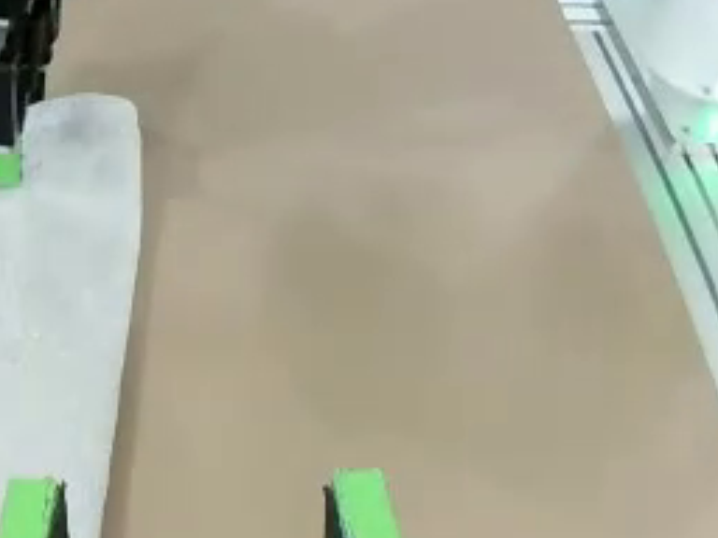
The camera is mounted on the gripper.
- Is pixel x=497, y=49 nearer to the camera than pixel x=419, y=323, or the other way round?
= pixel x=419, y=323
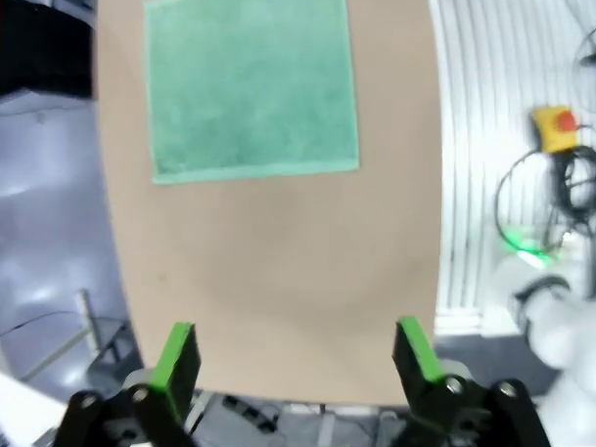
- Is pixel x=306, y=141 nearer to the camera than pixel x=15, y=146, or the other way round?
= pixel x=306, y=141
